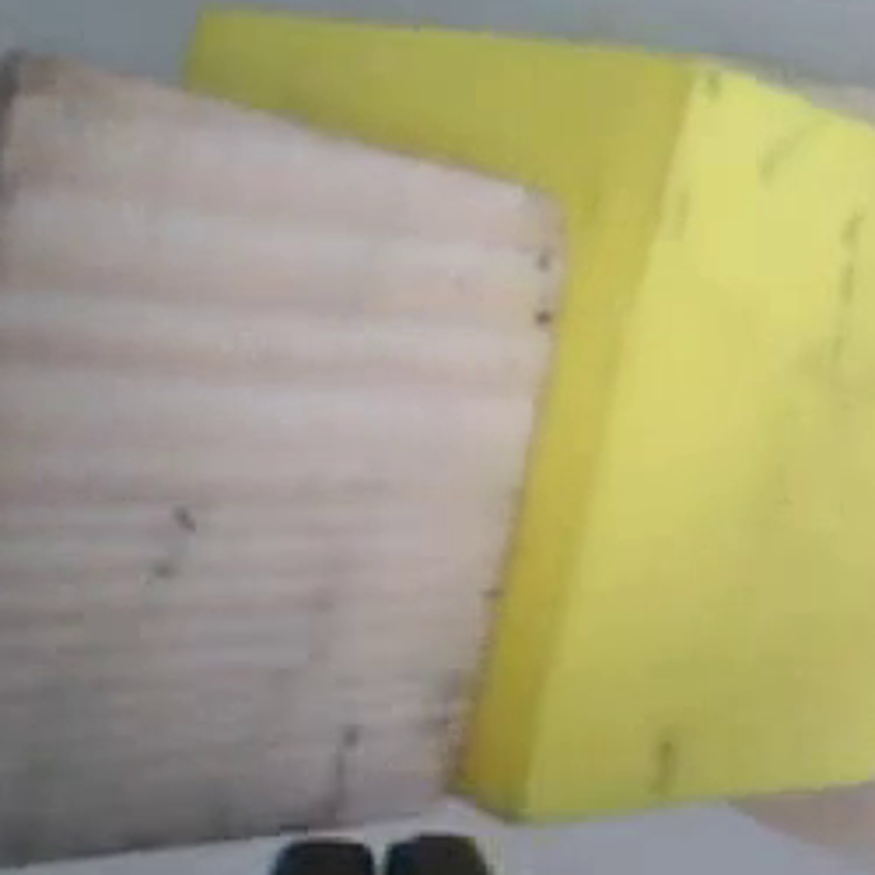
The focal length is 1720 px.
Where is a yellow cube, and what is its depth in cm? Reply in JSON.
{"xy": [796, 285], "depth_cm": 13.9}
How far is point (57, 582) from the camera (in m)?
0.104
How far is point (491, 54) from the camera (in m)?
0.137
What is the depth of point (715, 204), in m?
0.129
